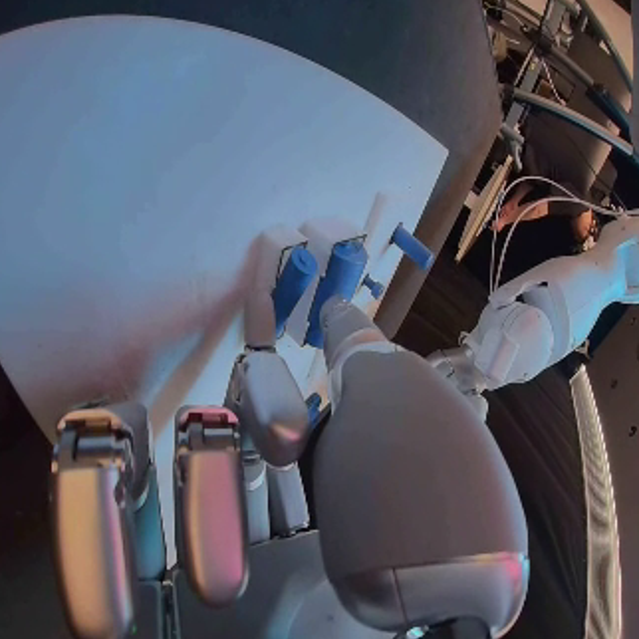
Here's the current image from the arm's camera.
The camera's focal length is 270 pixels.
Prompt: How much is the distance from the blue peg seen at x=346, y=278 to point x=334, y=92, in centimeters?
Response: ~8.1 cm.

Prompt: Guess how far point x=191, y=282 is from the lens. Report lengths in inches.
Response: ~4.2 in.

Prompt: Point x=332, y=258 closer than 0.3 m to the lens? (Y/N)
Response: Y.

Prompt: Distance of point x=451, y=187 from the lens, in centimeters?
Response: ~42.0 cm.

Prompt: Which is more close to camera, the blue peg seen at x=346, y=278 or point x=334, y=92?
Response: Point x=334, y=92.

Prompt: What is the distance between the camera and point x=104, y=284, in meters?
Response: ~0.073 m.

